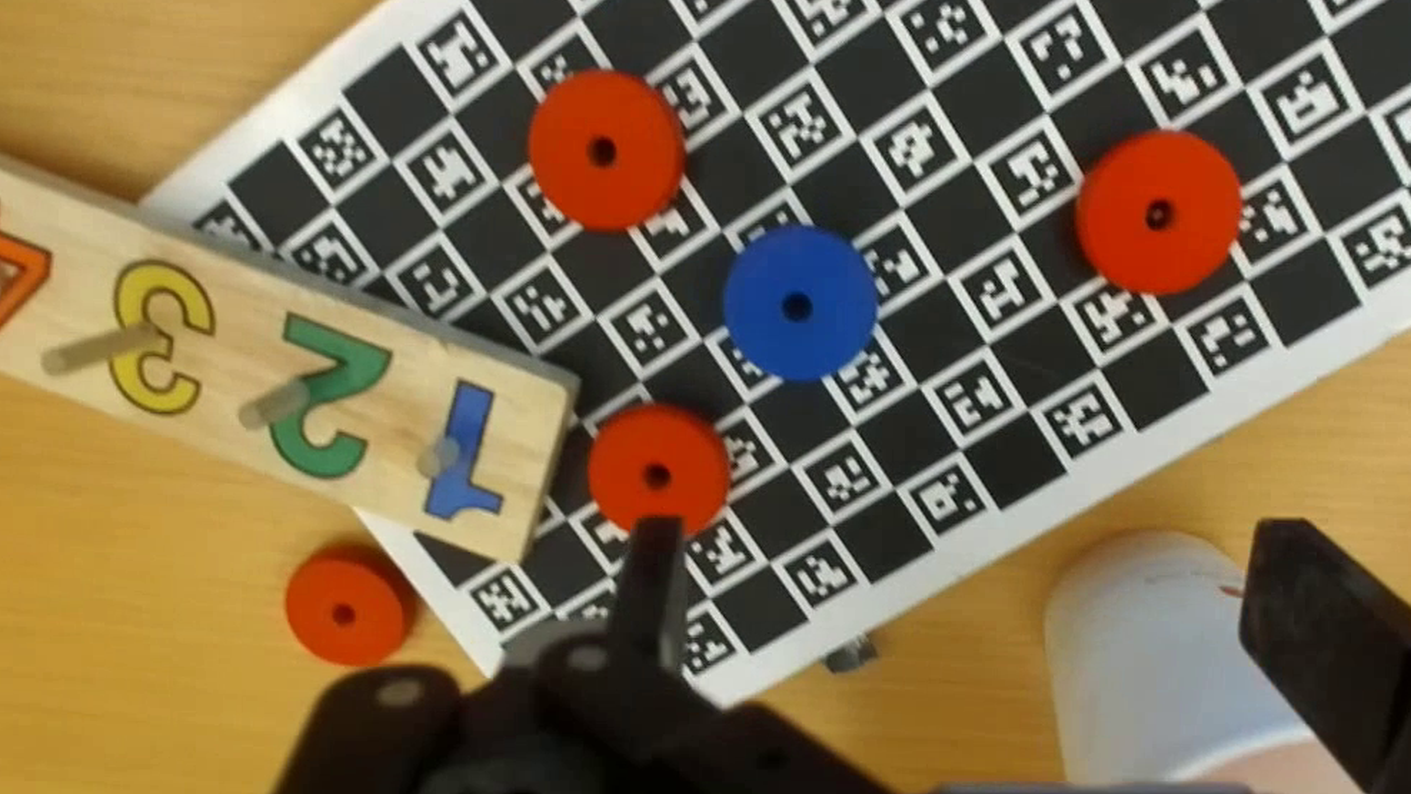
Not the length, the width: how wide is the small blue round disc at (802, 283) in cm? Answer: ~3.7 cm
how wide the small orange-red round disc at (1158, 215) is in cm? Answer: ~3.7 cm
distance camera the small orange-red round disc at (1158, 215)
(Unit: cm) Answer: ~24.6 cm
